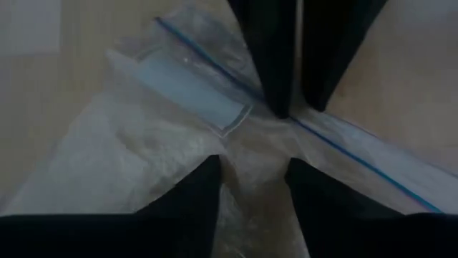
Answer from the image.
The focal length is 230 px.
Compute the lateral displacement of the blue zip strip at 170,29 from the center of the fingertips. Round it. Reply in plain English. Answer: About 4 cm left.
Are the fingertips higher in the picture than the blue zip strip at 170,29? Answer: No.
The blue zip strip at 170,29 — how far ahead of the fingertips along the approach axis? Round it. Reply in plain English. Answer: The blue zip strip at 170,29: 3 cm.
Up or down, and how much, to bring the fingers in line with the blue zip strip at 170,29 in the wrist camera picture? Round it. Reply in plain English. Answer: About 6 cm up.
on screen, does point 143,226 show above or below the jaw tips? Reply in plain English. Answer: In the photo, point 143,226 is below the jaw tips.
